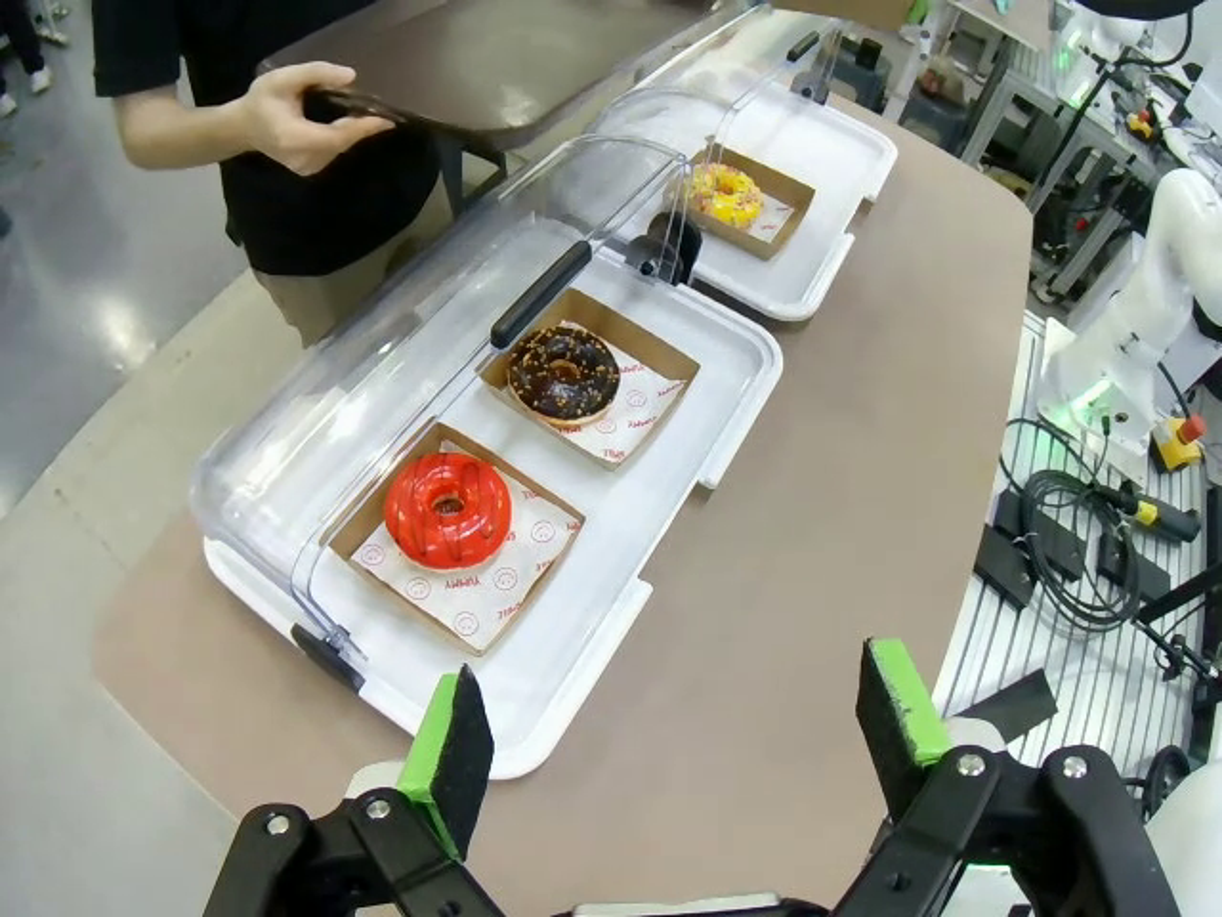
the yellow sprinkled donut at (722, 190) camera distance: 72 cm
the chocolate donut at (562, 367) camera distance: 57 cm
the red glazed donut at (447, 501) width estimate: 9 cm
